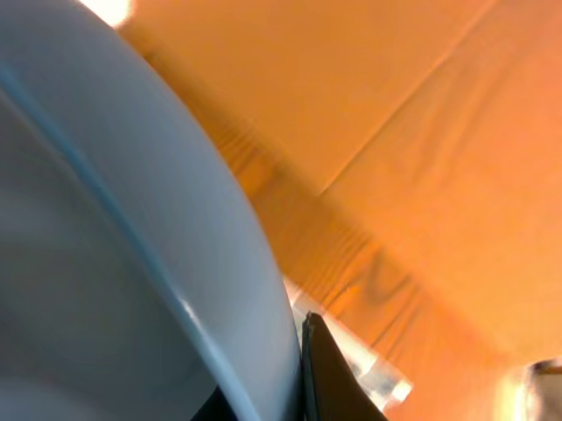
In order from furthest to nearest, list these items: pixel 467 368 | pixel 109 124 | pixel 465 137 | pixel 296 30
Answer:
pixel 467 368
pixel 296 30
pixel 465 137
pixel 109 124

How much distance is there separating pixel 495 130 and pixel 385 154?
12.8cm

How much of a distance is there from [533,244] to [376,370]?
0.25m

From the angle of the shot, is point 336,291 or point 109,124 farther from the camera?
point 336,291

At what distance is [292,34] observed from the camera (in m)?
0.46

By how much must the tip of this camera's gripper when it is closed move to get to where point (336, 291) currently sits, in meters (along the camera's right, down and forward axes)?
(0.073, 0.075, 0.415)

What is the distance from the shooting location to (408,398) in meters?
0.47

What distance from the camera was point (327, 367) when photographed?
71mm

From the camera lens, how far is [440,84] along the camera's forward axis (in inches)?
15.72

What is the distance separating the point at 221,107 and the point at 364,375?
42.4 cm

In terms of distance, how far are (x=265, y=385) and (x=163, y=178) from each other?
3.8 cm

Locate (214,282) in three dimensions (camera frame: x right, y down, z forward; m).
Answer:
(-0.011, 0.012, 0.062)

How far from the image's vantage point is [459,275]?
0.53m

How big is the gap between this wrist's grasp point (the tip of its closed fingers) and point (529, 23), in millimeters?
380

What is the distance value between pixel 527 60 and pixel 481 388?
1.414 ft

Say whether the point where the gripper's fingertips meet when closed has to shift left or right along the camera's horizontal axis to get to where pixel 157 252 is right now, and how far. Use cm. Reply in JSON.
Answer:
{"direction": "left", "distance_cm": 2.0}

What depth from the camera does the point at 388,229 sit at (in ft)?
1.80

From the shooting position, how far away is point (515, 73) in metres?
0.36

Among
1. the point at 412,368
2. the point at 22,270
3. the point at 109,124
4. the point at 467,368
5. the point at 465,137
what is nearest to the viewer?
the point at 109,124

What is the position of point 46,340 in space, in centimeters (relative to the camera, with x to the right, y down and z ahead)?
(-8.7, 4.8, 14.2)

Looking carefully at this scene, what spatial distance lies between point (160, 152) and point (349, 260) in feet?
1.66

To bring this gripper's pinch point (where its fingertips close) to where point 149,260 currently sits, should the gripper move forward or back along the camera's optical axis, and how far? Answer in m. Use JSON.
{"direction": "back", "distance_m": 0.039}

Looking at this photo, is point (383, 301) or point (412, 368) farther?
point (383, 301)

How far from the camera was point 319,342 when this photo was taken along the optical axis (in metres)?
0.08

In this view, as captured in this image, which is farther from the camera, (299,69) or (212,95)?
(212,95)

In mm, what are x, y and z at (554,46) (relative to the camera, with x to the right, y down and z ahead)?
(244, -147, 330)

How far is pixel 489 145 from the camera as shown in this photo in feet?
1.34
